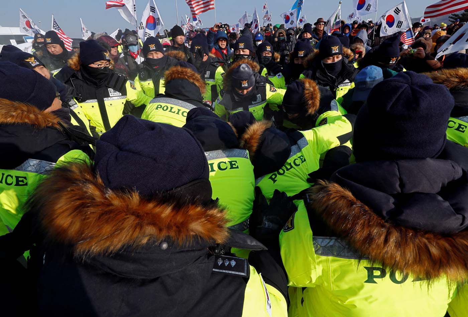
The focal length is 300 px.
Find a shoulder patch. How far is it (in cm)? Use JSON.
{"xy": [231, 266], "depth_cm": 59.9}
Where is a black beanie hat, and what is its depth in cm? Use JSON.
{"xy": [151, 155], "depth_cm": 56.3}
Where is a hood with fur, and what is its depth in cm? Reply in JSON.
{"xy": [116, 216], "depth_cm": 50.5}
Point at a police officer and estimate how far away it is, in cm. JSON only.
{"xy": [147, 235], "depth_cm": 50.9}
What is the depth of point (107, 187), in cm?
54.7
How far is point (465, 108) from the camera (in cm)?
116.4
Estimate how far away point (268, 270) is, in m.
0.741
